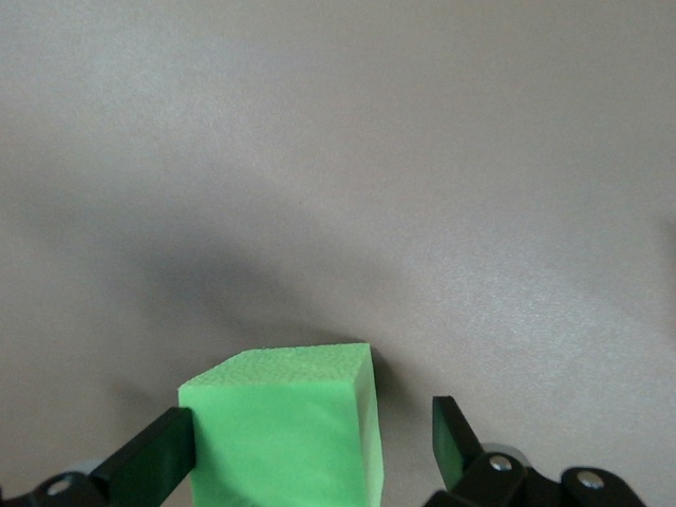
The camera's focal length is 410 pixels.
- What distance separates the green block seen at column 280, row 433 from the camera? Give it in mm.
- 132 mm
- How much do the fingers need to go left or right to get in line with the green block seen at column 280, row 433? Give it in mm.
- Left: 9 mm
